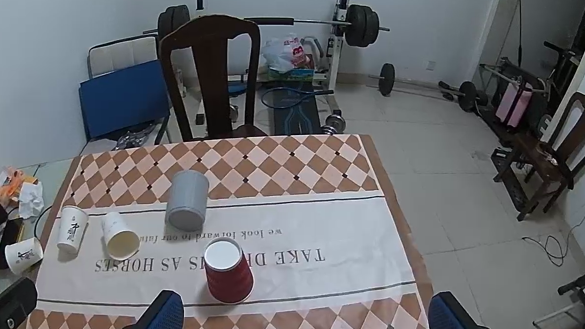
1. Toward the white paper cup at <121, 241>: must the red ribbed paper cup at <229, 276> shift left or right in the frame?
left
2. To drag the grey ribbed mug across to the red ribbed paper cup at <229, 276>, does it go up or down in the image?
down
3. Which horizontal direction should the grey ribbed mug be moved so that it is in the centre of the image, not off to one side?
right
